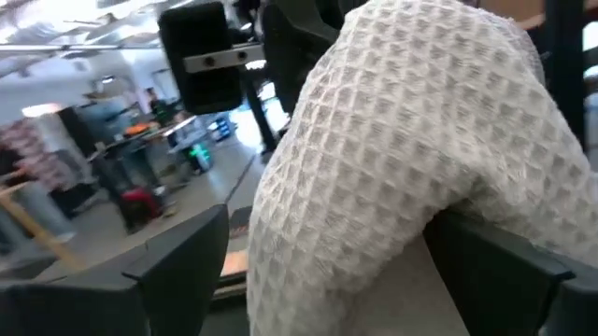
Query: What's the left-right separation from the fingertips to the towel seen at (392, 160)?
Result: 0.015 m right
